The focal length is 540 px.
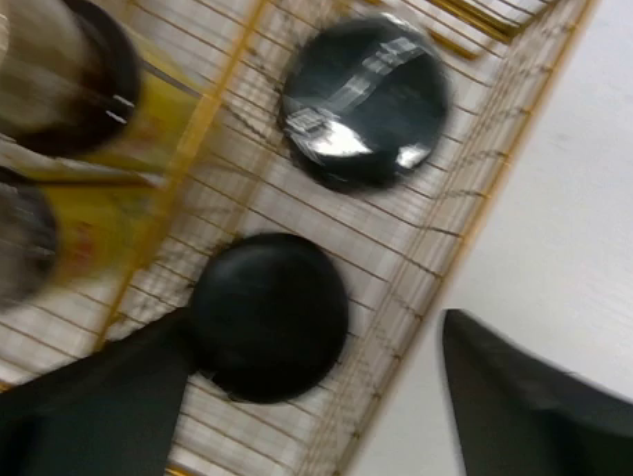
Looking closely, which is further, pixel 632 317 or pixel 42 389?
pixel 632 317

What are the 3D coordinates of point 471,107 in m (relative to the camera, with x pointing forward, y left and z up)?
(0.267, -0.077, 0.065)

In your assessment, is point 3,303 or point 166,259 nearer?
point 3,303

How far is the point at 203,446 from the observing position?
274 millimetres

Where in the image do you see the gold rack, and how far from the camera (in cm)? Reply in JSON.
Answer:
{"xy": [565, 0], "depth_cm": 18.1}

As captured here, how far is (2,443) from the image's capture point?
65mm

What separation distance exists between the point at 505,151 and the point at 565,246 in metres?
0.131

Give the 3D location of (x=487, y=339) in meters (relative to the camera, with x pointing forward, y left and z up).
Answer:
(0.114, -0.037, -0.022)

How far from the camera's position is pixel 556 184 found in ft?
0.881

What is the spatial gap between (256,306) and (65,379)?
0.045 m

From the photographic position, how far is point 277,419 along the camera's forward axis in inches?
10.79

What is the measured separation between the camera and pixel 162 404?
12.3cm

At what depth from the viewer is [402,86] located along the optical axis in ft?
0.403

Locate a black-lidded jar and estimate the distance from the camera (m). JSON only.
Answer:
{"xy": [267, 316], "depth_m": 0.127}

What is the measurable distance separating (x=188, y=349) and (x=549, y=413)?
0.085m

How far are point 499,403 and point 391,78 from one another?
73 millimetres

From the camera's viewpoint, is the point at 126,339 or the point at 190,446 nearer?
the point at 126,339

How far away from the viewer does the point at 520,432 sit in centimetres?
8.4

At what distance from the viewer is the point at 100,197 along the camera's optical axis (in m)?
0.158
